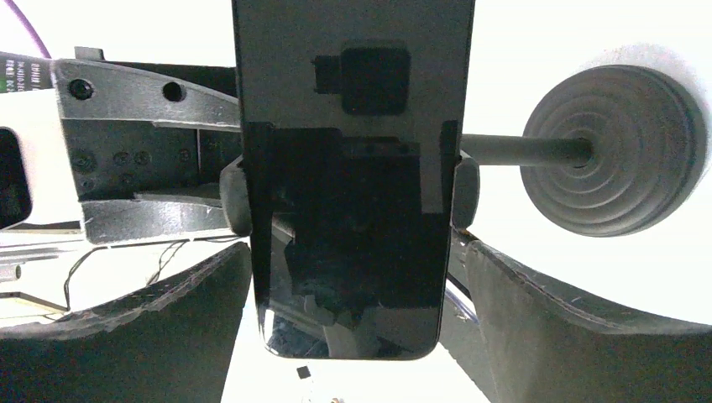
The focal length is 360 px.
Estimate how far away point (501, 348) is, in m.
0.108
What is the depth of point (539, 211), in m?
0.289
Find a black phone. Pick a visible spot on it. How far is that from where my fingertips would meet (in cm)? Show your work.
Where the fingertips would meet: pixel (357, 245), depth ~ 14.9 cm
Black phone: pixel (352, 66), depth ~ 10.6 cm
Ahead = object depth - fingertip depth = 10.6 - 14.9 = -4.3 cm
Right of the fingertips ~ -0.1 cm
Down from the fingertips ~ -5.8 cm
Total distance = sqrt(ahead**2 + right**2 + down**2) = sqrt((-4.3)**2 + (-0.1)**2 + (-5.8)**2) = 7.2 cm
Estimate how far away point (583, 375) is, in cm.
6.8
